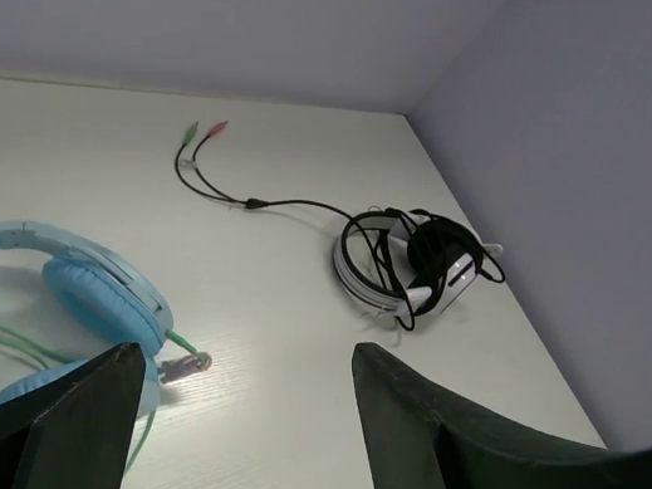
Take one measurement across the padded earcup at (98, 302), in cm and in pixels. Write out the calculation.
Physical span ≈ 11.3 cm
Endpoints: (48, 262), (159, 350)
Span in pixels = √((159 − 48)² + (350 − 262)²) = 142 px
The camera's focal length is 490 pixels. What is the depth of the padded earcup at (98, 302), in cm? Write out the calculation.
Distance from the camera = focal length × physical span ÷ span in pixels = 490 × 11.3 ÷ 142 = 39.0 cm
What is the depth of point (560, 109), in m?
0.71
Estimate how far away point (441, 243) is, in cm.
61.9
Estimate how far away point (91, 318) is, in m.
0.41
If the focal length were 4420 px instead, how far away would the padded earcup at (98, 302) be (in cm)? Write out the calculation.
Distance from the camera = focal length × physical span ÷ span in pixels = 4420 × 11.3 ÷ 142 = 351.7 cm
